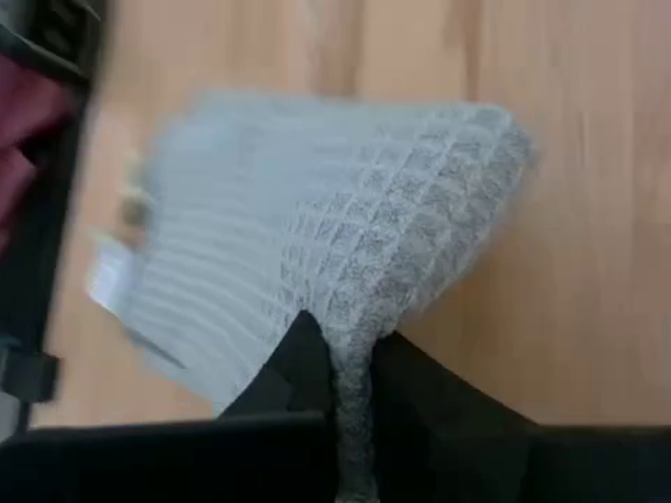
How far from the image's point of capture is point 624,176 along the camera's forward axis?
0.453 ft

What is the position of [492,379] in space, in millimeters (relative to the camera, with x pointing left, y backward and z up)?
(-49, -144, -40)

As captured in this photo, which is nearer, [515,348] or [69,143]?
[515,348]

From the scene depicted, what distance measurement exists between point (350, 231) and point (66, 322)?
8.67 inches

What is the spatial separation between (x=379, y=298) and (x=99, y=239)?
211 millimetres

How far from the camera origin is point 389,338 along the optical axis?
3.50 inches

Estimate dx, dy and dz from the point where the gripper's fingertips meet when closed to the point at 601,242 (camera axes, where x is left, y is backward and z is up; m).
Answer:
(-0.075, -0.028, 0.022)

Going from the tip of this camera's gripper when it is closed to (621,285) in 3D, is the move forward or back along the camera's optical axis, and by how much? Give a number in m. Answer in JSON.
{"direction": "forward", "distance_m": 0.024}

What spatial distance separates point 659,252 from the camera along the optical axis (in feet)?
0.429

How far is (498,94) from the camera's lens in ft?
0.523

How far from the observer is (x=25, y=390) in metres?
0.245

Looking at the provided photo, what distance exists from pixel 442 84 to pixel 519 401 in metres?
0.112

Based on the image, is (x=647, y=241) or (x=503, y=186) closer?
(x=503, y=186)

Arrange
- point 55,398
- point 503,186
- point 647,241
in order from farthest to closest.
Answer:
point 55,398 > point 647,241 > point 503,186

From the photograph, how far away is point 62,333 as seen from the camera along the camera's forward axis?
250 mm

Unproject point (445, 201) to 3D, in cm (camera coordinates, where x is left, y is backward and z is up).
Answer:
(-2.4, -10.0, 1.1)

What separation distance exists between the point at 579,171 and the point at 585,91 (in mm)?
26

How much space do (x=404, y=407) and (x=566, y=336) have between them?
0.298ft

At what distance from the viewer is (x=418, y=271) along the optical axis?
9.9 centimetres

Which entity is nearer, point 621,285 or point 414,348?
point 414,348

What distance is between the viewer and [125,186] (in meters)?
0.246

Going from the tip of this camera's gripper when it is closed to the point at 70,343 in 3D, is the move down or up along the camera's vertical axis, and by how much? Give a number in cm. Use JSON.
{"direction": "down", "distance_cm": 3.3}

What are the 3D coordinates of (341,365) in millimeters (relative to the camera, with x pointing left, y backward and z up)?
(-1, -85, -21)

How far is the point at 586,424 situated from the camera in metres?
0.131

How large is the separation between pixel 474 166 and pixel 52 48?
27.4cm

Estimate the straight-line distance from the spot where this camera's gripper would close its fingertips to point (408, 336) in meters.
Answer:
0.054

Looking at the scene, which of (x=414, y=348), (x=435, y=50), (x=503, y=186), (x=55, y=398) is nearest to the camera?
(x=414, y=348)
